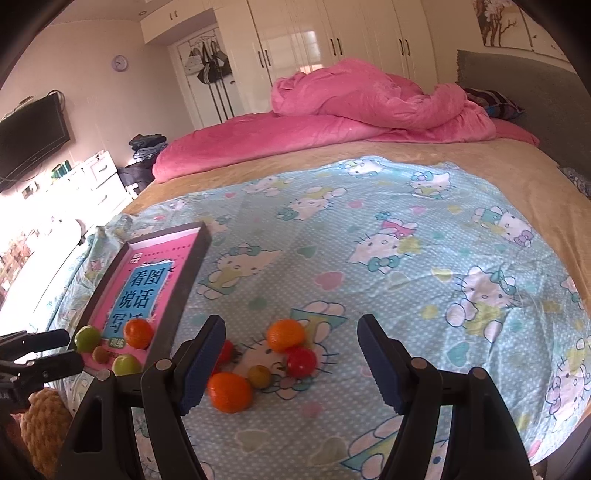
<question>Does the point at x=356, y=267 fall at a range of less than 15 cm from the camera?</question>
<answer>no</answer>
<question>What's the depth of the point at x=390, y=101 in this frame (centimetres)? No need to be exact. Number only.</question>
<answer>44</answer>
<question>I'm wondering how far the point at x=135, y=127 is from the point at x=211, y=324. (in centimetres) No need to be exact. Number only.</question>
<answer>267</answer>
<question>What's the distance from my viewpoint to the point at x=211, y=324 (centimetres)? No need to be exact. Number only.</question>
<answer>10</answer>
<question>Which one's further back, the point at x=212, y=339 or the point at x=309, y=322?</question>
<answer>point at x=309, y=322</answer>
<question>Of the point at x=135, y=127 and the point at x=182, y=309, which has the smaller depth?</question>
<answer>point at x=182, y=309</answer>
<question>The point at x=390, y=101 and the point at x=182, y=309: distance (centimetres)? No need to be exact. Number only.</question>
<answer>64</answer>
